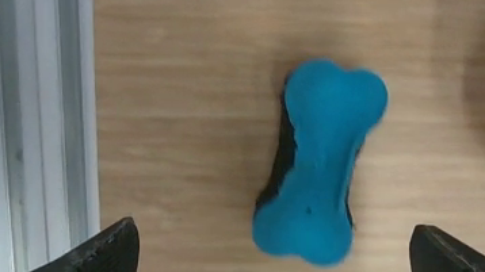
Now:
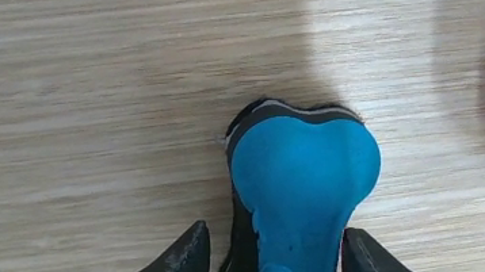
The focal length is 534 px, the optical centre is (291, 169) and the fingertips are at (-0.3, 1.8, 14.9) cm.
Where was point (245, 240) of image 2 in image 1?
[288, 146]
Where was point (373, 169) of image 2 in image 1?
[381, 106]
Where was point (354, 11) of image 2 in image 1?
[379, 12]
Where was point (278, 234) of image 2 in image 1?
[310, 147]
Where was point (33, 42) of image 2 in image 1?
[165, 4]
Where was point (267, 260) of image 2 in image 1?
[300, 166]
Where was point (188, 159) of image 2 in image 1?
[251, 101]
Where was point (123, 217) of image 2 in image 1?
[198, 139]
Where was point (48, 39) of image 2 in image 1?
[175, 4]
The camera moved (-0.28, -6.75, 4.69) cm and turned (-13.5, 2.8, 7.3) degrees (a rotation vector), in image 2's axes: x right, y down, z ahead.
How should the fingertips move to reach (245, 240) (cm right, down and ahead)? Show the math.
In image 1: (288, 146)
Lens distortion: small
With the camera's turn undone = (288, 146) rotated by (13.5, -2.8, -7.3) degrees = (250, 19)
Disparity in y = 19 - 240 = -221 px
Pixels from centre = 19 - 169 = -150 px
Depth = (focal length * move down - pixels from centre * move ahead) / disparity = (534 * (-6.75) - (-150) * 4.69) / (-221) = (-3604.5 - (-703.5)) / (-221) = -2901 / (-221) = 13.1 cm
Right of the camera = (x - centre x) * depth / focal length = (245 - 291) * 13.1 / 534 = -1.1 cm
Down from the camera = (y - centre y) * depth / focal length = (240 - 169) * 13.1 / 534 = 1.7 cm
From the fingertips = (right, down, depth) - fingertips = (-1.1, 1.7, 13.1) - (-0.3, 1.8, 14.9) = (-0.8, -0.1, -1.8) cm
Between the fingers? maybe
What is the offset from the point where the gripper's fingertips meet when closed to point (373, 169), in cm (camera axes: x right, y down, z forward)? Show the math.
In image 1: (381, 106)
Lens distortion: small
With the camera's turn undone = (381, 106) rotated by (13.5, -2.8, -7.3) degrees = (341, -37)
Disparity in y = -37 - 169 = -206 px
Pixels from centre = -37 - 169 = -206 px
Depth = (focal length * move down - pixels from centre * move ahead) / disparity = (534 * (-6.75) - (-206) * 4.69) / (-206) = (-3604.5 - (-966.14)) / (-206) = -2638.36 / (-206) = 12.8 cm
Right of the camera = (x - centre x) * depth / focal length = (373 - 291) * 12.8 / 534 = 2.0 cm
Down from the camera = (y - centre y) * depth / focal length = (169 - 169) * 12.8 / 534 = 0.0 cm
From the fingertips = (right, down, depth) - fingertips = (2.0, 0.0, 12.8) - (-0.3, 1.8, 14.9) = (2.3, -1.8, -2.1) cm
Between the fingers? no
